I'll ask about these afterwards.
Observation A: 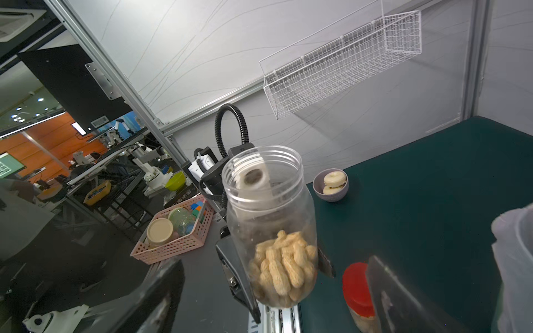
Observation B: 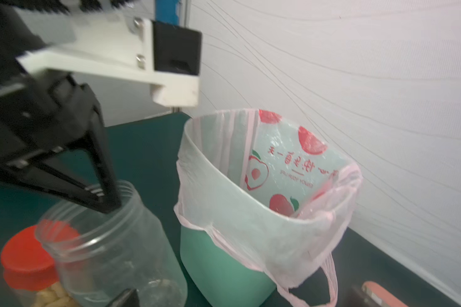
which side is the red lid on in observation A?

Right

